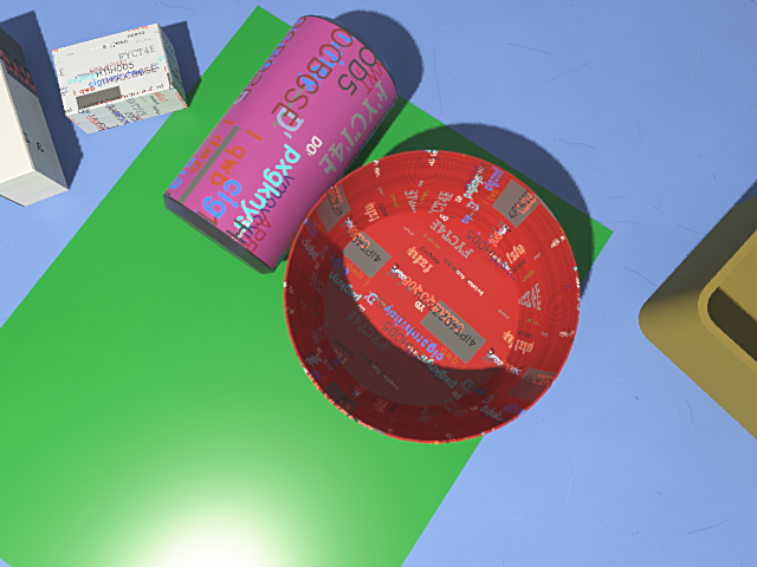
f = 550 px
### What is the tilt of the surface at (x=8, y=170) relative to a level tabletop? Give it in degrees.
1

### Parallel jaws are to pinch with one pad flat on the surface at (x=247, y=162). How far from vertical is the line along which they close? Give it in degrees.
5

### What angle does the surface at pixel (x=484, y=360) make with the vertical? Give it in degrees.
90

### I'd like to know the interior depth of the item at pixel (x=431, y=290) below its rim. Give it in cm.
6

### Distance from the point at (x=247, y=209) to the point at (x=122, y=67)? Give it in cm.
13

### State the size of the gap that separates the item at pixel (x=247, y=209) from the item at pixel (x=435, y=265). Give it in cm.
1

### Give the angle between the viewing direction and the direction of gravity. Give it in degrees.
9

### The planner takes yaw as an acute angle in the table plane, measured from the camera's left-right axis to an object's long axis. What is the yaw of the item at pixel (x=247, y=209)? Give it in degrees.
56

